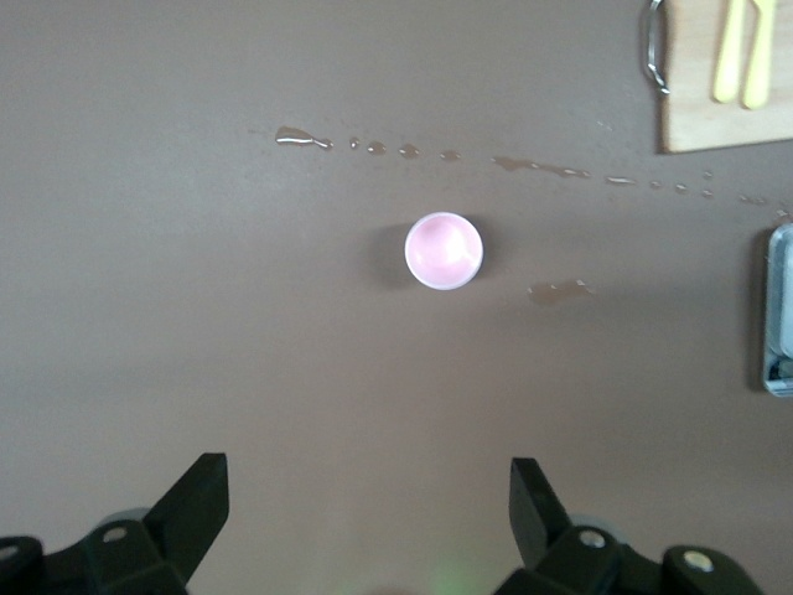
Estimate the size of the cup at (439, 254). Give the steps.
Physical size ~ 8.2 cm
Edges: (416, 278), (471, 223)
Apparent size = sqrt((471 - 416)**2 + (278 - 223)**2) = 78 px
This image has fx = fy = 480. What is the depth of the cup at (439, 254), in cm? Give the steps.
Depth = focal length * physical size / apparent size = 480 * 8.2 / 78 = 50.5 cm
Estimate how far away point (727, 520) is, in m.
0.636
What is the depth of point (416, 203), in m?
0.556
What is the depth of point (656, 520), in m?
0.638
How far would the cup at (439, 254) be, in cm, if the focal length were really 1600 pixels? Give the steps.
Depth = focal length * physical size / apparent size = 1600 * 8.2 / 78 = 168.2 cm
